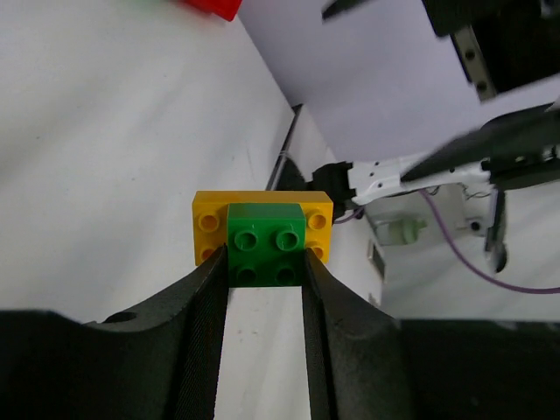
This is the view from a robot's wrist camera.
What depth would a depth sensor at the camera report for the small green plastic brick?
14.0 cm
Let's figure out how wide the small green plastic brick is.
3.1 cm
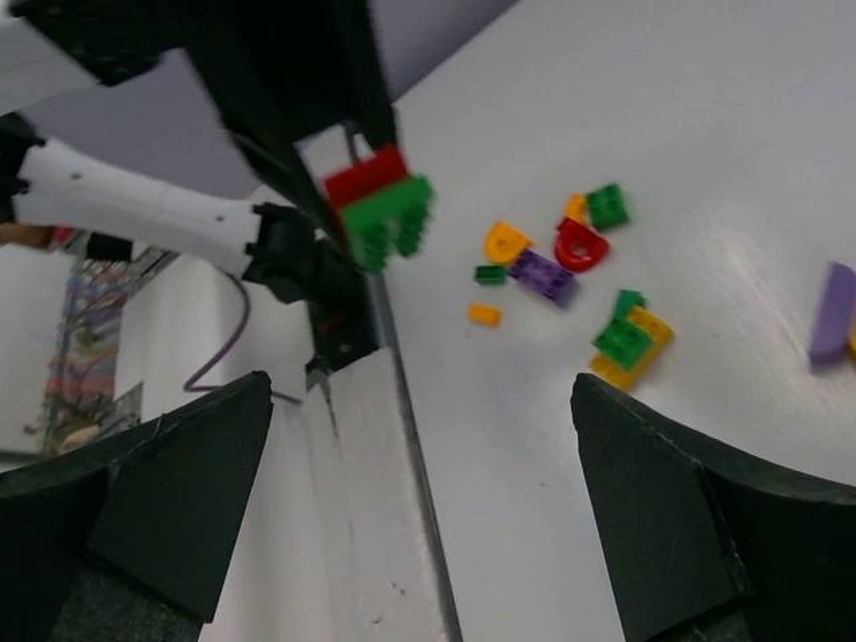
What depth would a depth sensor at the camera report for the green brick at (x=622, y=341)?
39.8 cm
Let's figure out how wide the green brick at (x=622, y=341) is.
3.4 cm
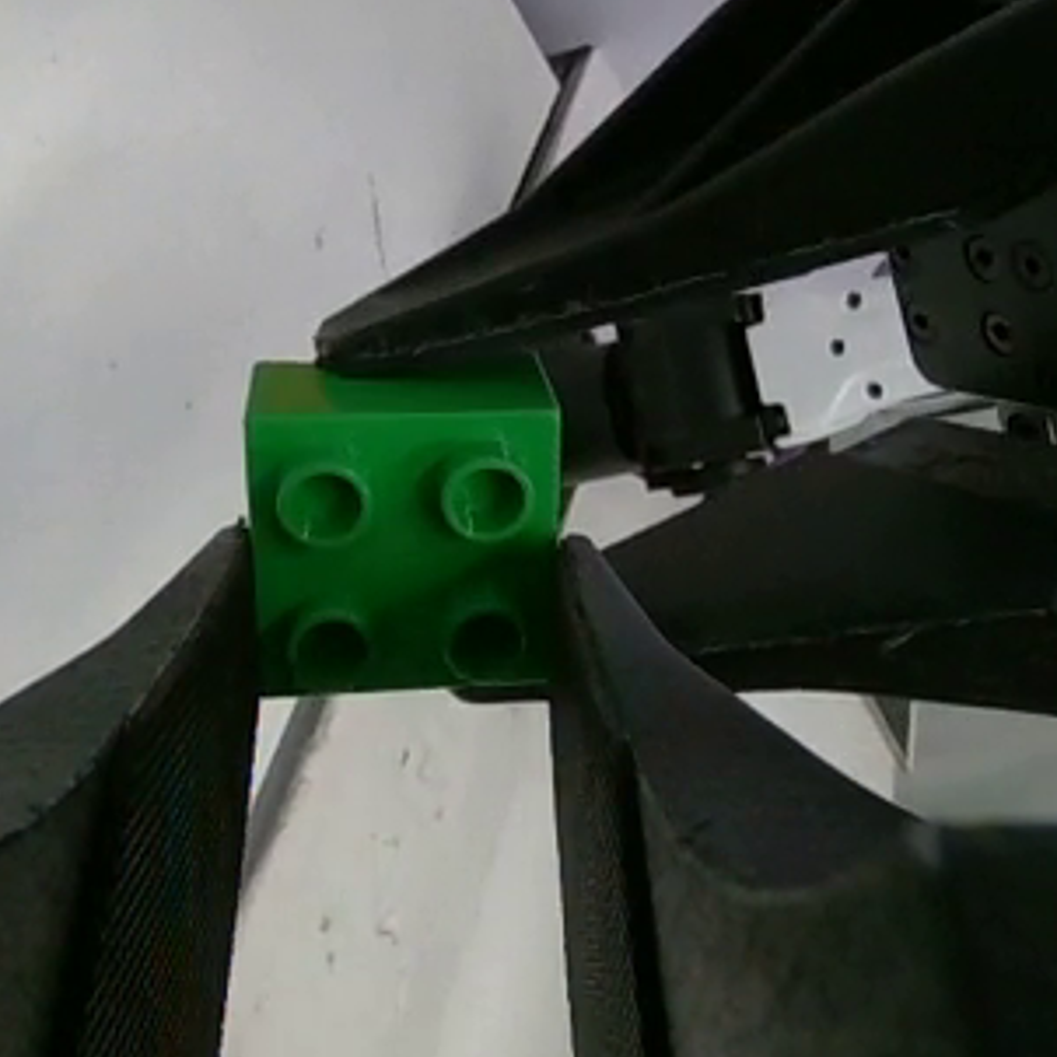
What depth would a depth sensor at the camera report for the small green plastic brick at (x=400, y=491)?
13.8 cm
